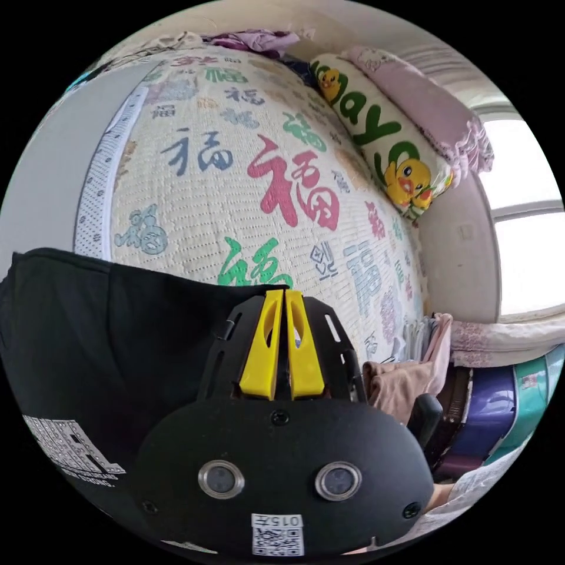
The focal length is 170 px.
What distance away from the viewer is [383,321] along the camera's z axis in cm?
44.3

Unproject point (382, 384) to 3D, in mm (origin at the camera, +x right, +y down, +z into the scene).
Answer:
(185, 180, 244)

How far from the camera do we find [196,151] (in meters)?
0.196

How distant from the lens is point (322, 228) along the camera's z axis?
1.066 ft

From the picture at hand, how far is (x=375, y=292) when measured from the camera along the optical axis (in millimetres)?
424

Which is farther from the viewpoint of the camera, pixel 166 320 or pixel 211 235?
pixel 211 235

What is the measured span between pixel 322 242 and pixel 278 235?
10.3cm

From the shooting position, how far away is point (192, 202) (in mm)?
195

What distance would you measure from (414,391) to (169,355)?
560 millimetres

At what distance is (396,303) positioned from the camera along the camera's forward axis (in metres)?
0.523

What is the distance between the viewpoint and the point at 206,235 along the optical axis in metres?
0.204

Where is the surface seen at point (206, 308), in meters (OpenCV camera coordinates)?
(-0.097, 0.025, 0.194)

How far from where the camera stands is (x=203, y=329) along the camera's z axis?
19.0 cm

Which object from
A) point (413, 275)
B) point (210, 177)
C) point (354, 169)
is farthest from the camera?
point (413, 275)

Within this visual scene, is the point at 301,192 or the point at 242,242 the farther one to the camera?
the point at 301,192

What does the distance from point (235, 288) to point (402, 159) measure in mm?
719

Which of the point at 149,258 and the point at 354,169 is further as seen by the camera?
the point at 354,169

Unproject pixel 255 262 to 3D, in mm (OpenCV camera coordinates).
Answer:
(-41, -37, 239)

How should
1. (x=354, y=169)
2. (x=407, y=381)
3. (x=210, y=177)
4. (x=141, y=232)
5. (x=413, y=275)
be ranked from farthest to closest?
(x=413, y=275), (x=354, y=169), (x=407, y=381), (x=210, y=177), (x=141, y=232)

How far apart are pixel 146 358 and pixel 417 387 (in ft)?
1.984

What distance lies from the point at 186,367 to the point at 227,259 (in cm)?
15.3

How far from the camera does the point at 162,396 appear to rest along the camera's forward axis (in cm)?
14.8

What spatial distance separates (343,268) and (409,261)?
2.135 ft
